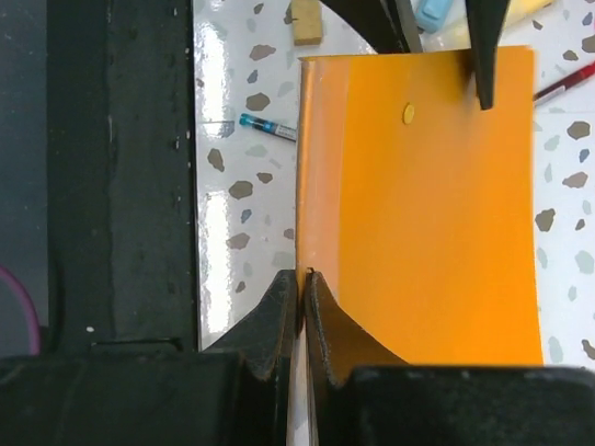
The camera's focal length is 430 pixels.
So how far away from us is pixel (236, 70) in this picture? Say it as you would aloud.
Three hundred forty-five millimetres.
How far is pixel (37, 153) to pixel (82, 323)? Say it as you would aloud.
One hundred thirty-seven millimetres.
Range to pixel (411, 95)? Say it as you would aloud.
One hundred seventy-five millimetres.
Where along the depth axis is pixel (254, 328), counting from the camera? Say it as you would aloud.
Ninety-three millimetres.
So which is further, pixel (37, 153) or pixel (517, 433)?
Pixel (37, 153).
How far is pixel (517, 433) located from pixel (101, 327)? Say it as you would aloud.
Three hundred fifty-two millimetres.
